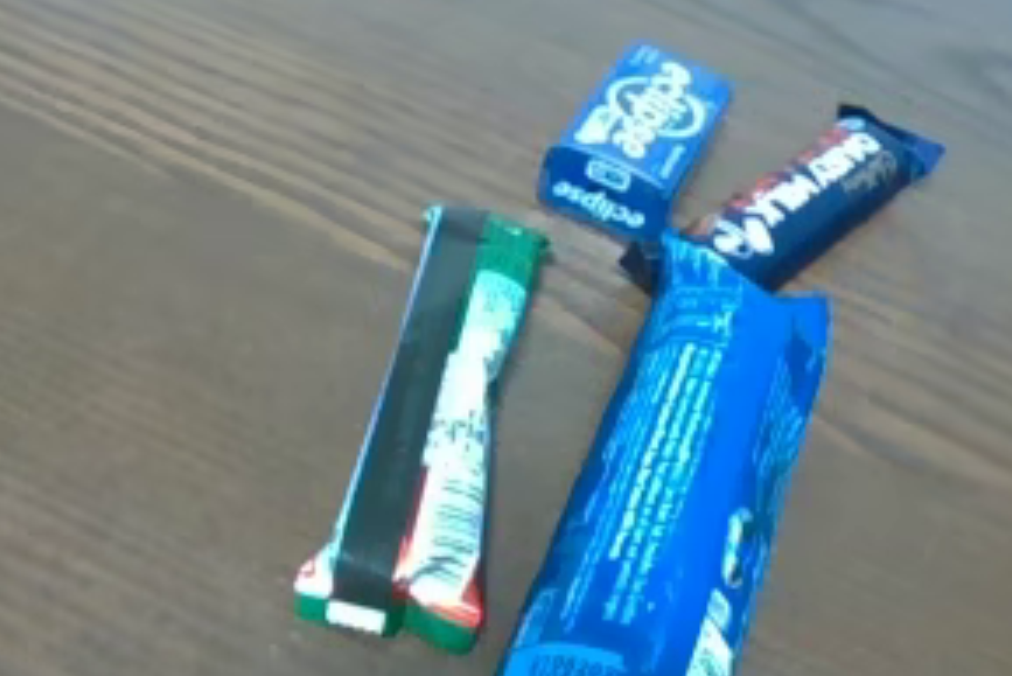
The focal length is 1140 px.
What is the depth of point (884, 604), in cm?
28.0
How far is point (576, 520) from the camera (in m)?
0.232
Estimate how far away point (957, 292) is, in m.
0.368
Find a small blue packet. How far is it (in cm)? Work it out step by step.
Position in the image: (628, 148)
Edges: (579, 113), (691, 170)
Span in pixels = sqrt((691 - 579)**2 + (170 - 113)**2) = 126 px
Real span ~ 3.8 cm
Distance from the camera = focal length * real span / span in pixels = 1140 * 3.8 / 126 = 34.4 cm
